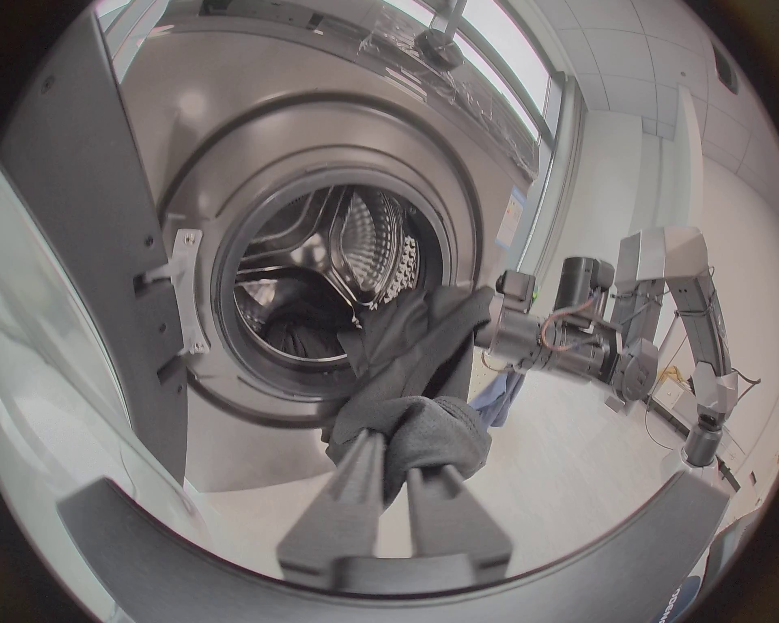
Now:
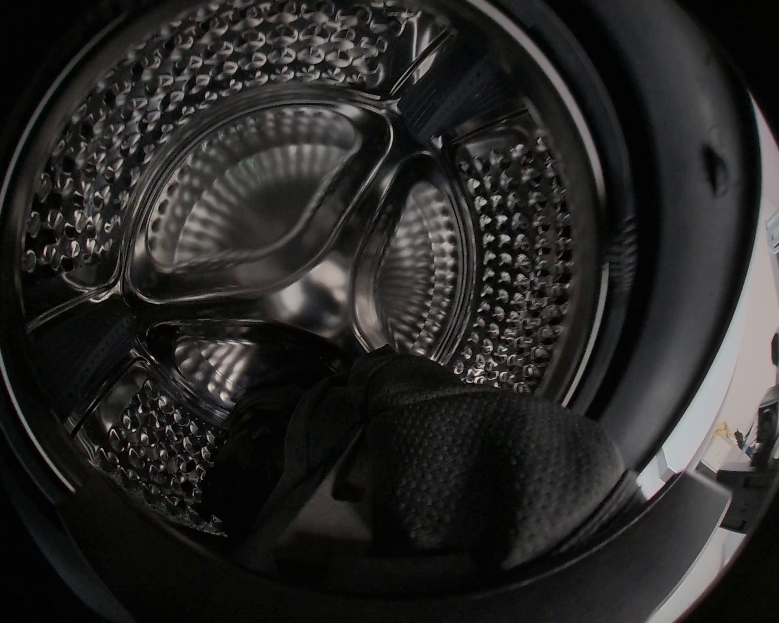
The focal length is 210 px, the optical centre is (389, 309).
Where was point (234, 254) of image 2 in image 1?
[269, 237]
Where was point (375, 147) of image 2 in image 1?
hidden
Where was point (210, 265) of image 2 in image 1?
[259, 242]
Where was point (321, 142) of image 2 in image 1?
hidden
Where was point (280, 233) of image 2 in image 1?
[290, 225]
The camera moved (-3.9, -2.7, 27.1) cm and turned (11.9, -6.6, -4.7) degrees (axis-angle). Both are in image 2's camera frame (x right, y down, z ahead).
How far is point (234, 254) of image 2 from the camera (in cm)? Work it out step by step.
In image 1: (269, 237)
Lens distortion: too large to triangulate
Estimated depth ~ 19.1 cm
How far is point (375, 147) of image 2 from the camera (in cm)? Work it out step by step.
In image 1: hidden, so can't triangulate
Estimated depth ~ 22.4 cm
